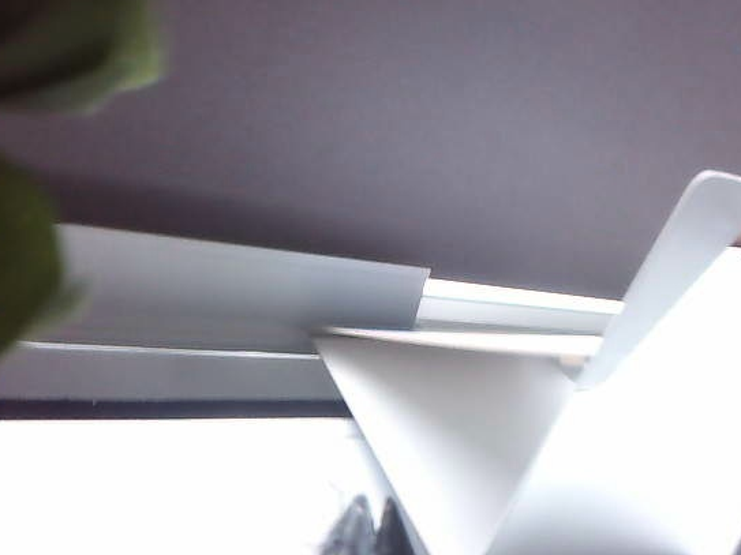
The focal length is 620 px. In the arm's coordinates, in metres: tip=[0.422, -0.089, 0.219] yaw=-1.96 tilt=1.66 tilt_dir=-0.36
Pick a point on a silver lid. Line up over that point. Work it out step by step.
Silver lid: at (667, 287)
Going straight down, the gripper lands: below the image
Error right in the image: about 0.087 m
Error up in the image: about 0.116 m
Image right, in the arm's axes = (cos(yaw), sin(yaw)) = (cos(-1.96), sin(-1.96)) = (-0.379, -0.925)
Image up, in the arm's axes = (-sin(yaw), cos(yaw)) = (0.925, -0.379)
Move = error right * image right + error up * image up = 0.087 * (-0.379, -0.925) + 0.116 * (0.925, -0.379) = (0.074, -0.124) m
Target = tip + move = (0.422, -0.089) + (0.074, -0.124) = (0.496, -0.213) m
Length of the move = sqrt(0.074^2 + (-0.124)^2) = 0.144 m
Lined up before the move (within 0.02 m)? 0.144 >= 0.02, so no
